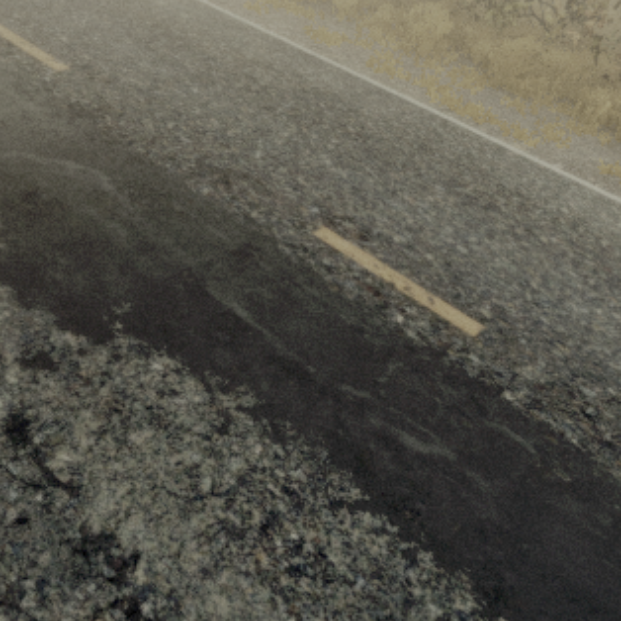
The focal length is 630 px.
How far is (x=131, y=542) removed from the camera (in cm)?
315

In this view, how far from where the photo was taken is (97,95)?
6.14 m

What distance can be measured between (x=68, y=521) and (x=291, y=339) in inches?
72.3

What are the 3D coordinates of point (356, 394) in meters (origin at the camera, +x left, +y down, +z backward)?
(-0.27, 0.52, -4.16)

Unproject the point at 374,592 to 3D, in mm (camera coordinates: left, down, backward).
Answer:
(-290, 1365, -3305)

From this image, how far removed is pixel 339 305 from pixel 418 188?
84.6 inches

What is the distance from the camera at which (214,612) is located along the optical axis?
9.98 feet

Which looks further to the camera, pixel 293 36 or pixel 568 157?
pixel 293 36

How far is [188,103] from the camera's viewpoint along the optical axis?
6.49 meters

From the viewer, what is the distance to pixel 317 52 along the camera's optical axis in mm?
9117

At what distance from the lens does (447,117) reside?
808 centimetres

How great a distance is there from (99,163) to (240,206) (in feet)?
4.30

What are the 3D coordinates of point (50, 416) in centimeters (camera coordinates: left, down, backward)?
(149, 59, -350)

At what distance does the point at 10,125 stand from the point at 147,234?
194 centimetres

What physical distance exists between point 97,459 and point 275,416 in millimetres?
1067

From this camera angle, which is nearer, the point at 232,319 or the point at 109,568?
the point at 109,568

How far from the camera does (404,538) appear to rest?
3543 mm

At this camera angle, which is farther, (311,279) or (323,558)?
(311,279)

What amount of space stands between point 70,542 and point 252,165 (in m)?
3.80

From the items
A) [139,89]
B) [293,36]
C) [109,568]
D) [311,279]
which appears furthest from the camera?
[293,36]

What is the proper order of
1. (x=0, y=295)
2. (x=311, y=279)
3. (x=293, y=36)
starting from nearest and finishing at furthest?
1. (x=0, y=295)
2. (x=311, y=279)
3. (x=293, y=36)

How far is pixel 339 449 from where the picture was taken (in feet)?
12.6

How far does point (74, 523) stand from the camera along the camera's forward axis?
3146 mm
